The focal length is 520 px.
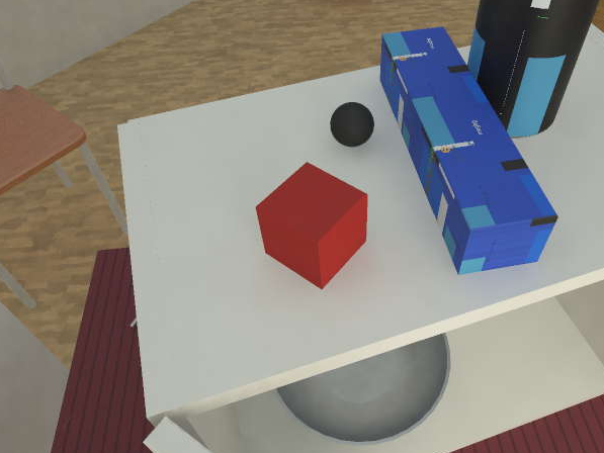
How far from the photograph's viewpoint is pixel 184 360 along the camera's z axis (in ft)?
0.86

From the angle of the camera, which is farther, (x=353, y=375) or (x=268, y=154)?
(x=353, y=375)

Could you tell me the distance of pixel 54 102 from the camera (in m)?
2.44

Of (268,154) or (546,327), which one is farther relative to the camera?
(546,327)

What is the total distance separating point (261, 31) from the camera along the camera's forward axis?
272.0cm

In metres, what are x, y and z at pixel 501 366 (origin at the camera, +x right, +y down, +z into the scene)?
(0.205, 0.144, 0.522)

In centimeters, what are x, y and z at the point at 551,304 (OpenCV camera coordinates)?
(27.8, 8.7, 56.1)

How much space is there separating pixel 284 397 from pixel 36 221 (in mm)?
1778

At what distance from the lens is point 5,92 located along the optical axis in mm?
1711

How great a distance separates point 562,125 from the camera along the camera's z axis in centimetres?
34.9

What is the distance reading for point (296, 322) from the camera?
0.883ft

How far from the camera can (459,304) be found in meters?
0.27

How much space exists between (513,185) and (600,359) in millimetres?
356

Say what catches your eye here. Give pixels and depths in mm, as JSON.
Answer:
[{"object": "box", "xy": [463, 155], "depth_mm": 281}, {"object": "ball", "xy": [352, 124], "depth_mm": 328}, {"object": "cube", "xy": [314, 223], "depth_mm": 256}]

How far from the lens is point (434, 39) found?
355mm

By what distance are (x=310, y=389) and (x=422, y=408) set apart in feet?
0.36

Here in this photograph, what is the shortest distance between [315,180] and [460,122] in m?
0.10
